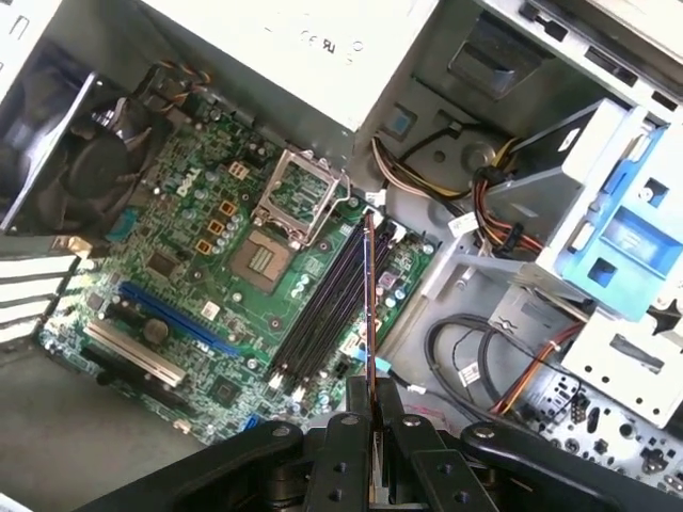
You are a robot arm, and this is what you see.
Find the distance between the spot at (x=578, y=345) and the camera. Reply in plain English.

From where the picture was taken, the spot at (x=578, y=345) is about 0.203 metres away.

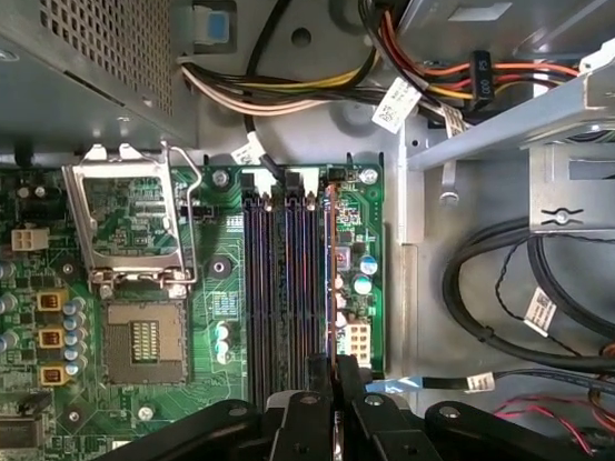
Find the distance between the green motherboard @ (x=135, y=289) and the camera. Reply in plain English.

From where the picture was taken, the green motherboard @ (x=135, y=289) is about 0.214 metres away.

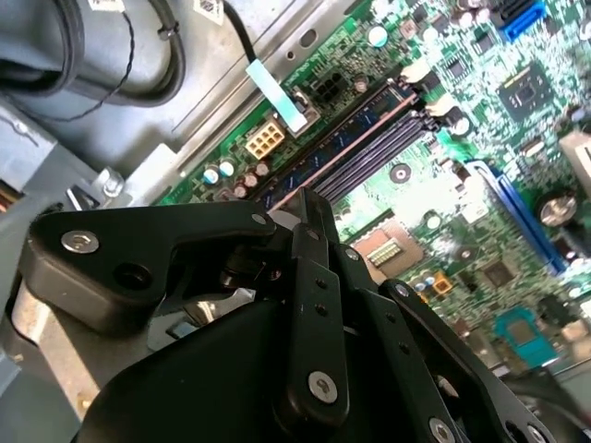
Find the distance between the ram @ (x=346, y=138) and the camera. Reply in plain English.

From where the picture was taken, the ram @ (x=346, y=138) is about 0.166 metres away.

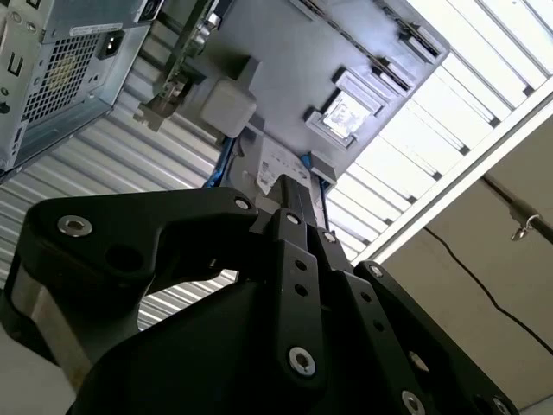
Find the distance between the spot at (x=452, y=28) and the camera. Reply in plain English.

From where the picture was taken, the spot at (x=452, y=28) is about 0.314 metres away.

